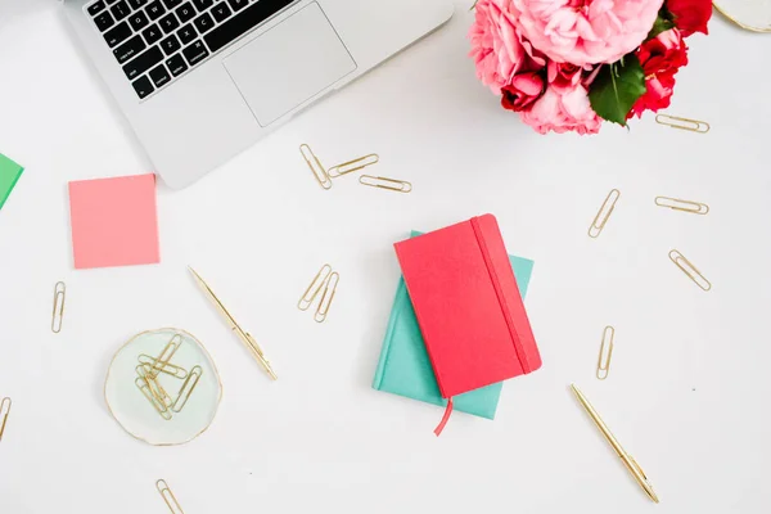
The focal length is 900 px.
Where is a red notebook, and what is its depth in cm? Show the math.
Pixel: (469, 305)
Edge pixels: (443, 230), (492, 382)
Apparent span = √((492 - 443)² + (382 - 230)²) = 160 px
Physical span ≈ 13.6 cm
Depth = focal length · physical span / apparent span = 900 · 13.6 / 160 = 76.5 cm
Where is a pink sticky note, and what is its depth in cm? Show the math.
Pixel: (115, 221)
Edge pixels: (106, 266), (122, 177)
Apparent span = √((122 - 106)² + (266 - 177)²) = 90 px
Physical span ≈ 7.9 cm
Depth = focal length · physical span / apparent span = 900 · 7.9 / 90 = 79.0 cm
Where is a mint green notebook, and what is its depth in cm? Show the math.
Pixel: (416, 361)
Edge pixels: (386, 391), (532, 270)
Apparent span = √((532 - 386)² + (391 - 270)²) = 190 px
Physical span ≈ 16.4 cm
Depth = focal length · physical span / apparent span = 900 · 16.4 / 190 = 77.7 cm
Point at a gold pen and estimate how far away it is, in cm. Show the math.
Pixel: (617, 446)
Edge pixels: (571, 384), (658, 501)
Apparent span = √((658 - 571)² + (501 - 384)²) = 146 px
Physical span ≈ 12.7 cm
Depth = focal length · physical span / apparent span = 900 · 12.7 / 146 = 78.3 cm
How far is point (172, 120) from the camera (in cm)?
76.6
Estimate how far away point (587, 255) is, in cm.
79.1
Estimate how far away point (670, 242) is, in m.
0.79
